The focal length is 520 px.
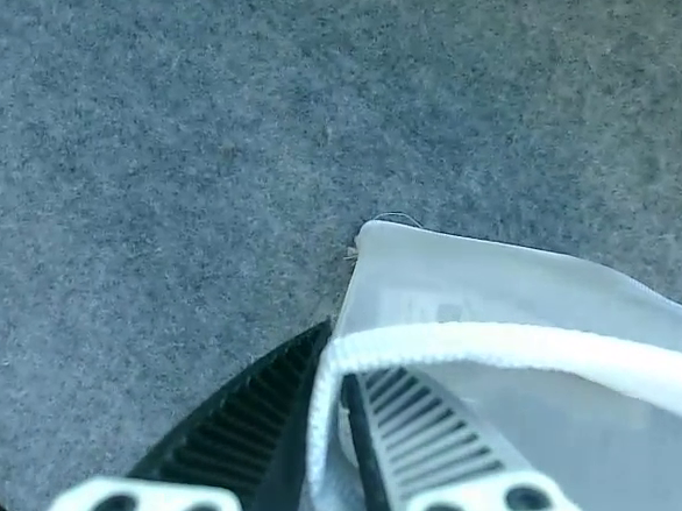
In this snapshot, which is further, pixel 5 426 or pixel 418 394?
pixel 5 426

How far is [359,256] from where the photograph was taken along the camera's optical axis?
10.61 inches

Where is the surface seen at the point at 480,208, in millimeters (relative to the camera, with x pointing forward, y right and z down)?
(285, 76, -25)

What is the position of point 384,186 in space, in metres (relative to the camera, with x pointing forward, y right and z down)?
(0.285, 0.024, -0.037)

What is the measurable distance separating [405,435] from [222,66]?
0.817 ft

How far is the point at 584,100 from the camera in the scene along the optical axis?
11.30 inches

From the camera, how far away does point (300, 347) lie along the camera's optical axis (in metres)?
0.126

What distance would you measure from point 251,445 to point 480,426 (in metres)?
0.039

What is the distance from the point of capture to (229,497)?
74 mm

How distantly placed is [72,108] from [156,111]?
0.044 m

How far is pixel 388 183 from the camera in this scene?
285 mm

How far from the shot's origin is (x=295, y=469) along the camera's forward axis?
98 millimetres

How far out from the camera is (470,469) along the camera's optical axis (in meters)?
0.080

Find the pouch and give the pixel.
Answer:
[502,319]

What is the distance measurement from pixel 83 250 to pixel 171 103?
92mm

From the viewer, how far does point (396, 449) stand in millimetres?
87

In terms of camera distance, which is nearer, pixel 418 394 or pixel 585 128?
pixel 418 394

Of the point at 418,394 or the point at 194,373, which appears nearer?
the point at 418,394
